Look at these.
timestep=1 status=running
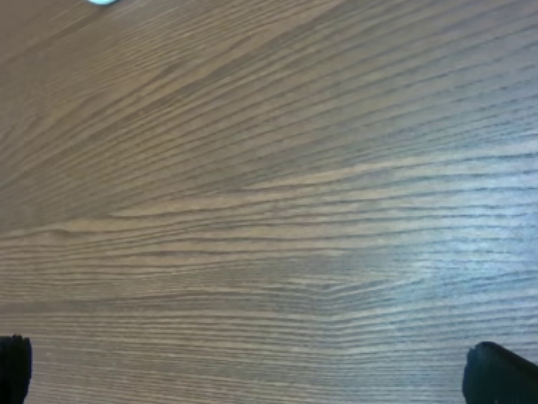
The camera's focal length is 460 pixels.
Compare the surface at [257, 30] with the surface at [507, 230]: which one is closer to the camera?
surface at [507, 230]
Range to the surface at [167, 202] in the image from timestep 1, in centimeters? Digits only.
36.8
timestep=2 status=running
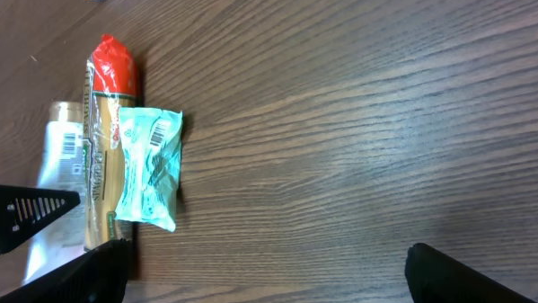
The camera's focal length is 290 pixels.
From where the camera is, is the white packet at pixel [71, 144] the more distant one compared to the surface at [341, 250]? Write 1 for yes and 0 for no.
1
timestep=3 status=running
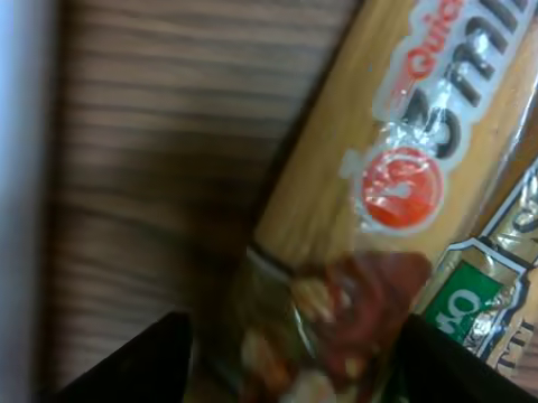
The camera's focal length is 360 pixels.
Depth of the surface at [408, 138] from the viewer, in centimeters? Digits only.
7.6
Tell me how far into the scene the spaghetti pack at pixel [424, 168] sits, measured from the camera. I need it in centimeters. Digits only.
7.5
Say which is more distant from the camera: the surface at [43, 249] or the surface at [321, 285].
surface at [43, 249]
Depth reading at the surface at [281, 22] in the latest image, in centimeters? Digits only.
10.9
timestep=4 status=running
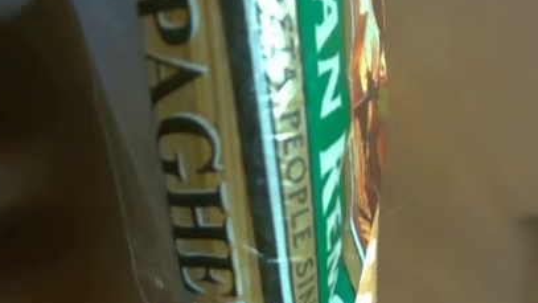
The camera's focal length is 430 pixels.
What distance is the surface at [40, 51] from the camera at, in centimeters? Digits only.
13.9
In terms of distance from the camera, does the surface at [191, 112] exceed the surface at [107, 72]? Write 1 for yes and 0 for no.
0
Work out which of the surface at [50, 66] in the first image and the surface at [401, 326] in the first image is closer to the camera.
surface at [401, 326] in the first image
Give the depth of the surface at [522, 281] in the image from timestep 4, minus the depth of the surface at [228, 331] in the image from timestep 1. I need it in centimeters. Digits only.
21.6
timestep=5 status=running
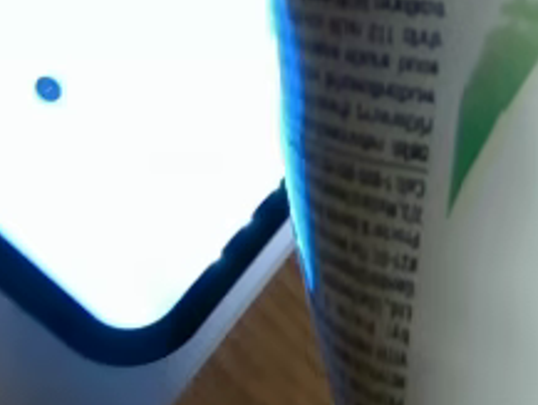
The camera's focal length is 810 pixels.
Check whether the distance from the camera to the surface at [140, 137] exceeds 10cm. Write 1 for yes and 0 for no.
1
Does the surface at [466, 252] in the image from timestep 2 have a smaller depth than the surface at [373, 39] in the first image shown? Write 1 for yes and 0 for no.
1
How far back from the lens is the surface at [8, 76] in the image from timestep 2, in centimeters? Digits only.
52.0
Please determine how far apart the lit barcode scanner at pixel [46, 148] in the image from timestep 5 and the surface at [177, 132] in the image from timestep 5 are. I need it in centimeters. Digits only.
2.2
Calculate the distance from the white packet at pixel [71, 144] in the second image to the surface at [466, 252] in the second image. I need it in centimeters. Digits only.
43.0
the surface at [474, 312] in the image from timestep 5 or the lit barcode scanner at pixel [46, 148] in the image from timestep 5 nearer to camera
surface at [474, 312] in the image from timestep 5
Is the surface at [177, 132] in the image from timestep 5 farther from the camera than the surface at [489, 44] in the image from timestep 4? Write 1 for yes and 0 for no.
0
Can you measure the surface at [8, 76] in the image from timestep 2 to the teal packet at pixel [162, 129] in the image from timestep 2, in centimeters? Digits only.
44.2
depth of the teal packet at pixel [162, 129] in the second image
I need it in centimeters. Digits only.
29.4
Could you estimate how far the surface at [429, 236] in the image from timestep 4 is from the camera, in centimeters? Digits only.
37.4
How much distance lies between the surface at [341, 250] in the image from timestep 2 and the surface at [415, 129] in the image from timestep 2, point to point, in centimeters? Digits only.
11.0
